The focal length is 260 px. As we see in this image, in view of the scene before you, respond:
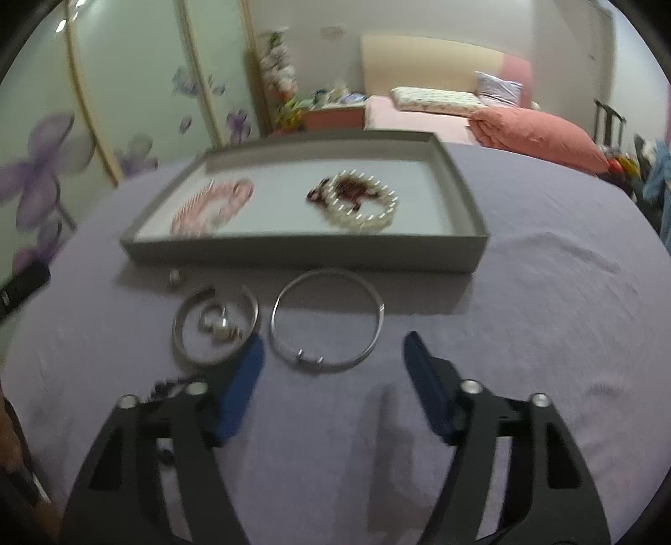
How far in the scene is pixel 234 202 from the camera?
24.1cm

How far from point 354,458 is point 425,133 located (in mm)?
329

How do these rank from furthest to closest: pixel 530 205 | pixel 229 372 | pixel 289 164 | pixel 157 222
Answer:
pixel 289 164 → pixel 157 222 → pixel 530 205 → pixel 229 372

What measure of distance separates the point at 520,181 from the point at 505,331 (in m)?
0.227

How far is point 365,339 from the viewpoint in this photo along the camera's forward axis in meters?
0.143

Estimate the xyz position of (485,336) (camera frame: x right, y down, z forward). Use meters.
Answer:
(0.091, 0.038, 0.133)

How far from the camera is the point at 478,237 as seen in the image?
0.454ft

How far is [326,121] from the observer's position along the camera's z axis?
166.5 cm

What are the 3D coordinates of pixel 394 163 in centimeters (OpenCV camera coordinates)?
(7.0, -13.0, 28.0)

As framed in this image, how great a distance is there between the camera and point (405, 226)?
202 millimetres

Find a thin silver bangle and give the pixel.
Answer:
(381, 312)

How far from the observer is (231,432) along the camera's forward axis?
63mm

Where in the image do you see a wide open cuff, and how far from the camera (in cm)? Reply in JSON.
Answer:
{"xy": [178, 336], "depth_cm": 15.1}

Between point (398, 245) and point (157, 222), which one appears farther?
point (157, 222)

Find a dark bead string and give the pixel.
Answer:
[168,388]

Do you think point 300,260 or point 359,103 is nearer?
point 300,260

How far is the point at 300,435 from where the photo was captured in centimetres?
11.0

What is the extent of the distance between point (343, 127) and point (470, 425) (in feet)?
6.473

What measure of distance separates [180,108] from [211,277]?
136.6 cm

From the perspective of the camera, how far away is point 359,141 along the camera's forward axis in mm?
292
